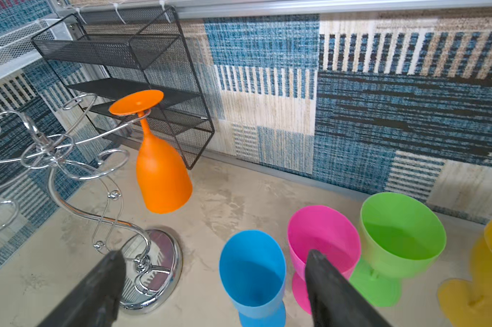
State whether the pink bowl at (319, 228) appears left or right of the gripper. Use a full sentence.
Compared with the jaws, the pink bowl is off to the right.

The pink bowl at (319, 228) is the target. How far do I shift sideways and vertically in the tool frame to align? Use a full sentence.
To center the pink bowl at (319, 228) on the tool axis, the gripper moves 15.2 cm right and 18.6 cm down.

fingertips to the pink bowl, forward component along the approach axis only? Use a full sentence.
In the gripper's forward direction, the gap from the tips to the pink bowl measures 18.4 cm.

